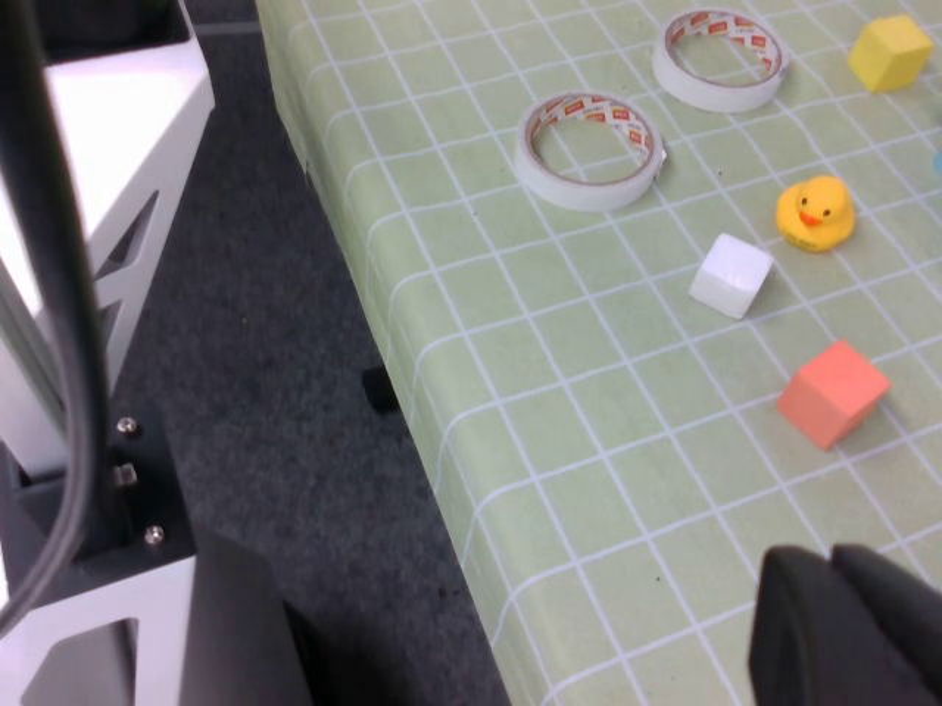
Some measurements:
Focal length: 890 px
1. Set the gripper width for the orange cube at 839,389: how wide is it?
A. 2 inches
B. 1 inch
A
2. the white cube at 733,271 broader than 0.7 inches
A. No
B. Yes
B
